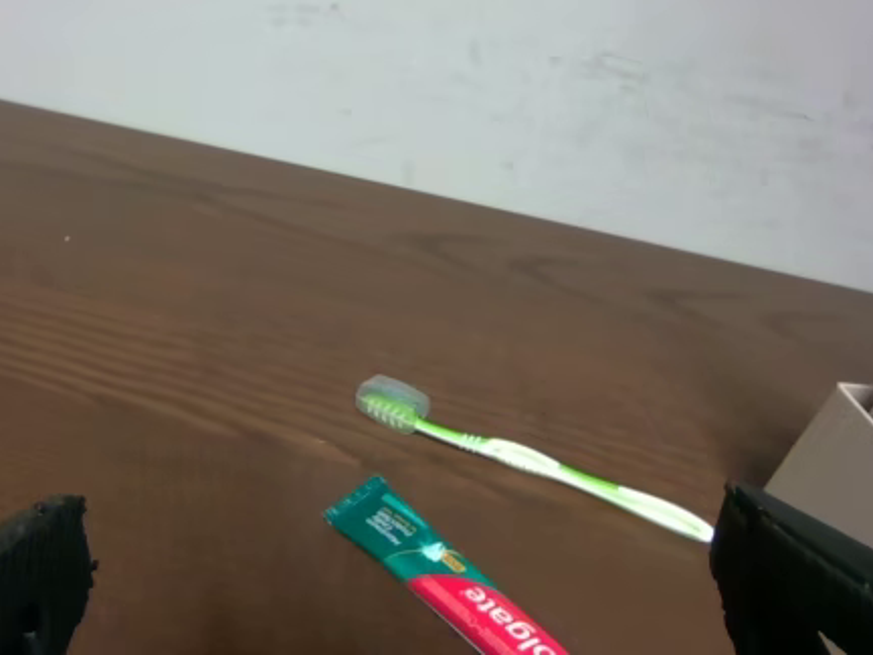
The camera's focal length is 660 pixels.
- Looking at this photo, what's the depth of the green toothbrush at pixel (391,401)? Use a full sentence.
- Seen from the camera, the green toothbrush at pixel (391,401) lies at a depth of 35.5 cm.
- Find the left/right offset of the toothpaste at pixel (372,516) relative to the tips of the gripper. Use a full sentence.
- The side offset from the fingertips to the toothpaste at pixel (372,516) works out to 0.6 cm left.
- i need the depth for the toothpaste at pixel (372,516)
Use a full sentence.
- The photo places the toothpaste at pixel (372,516) at a depth of 29.1 cm.
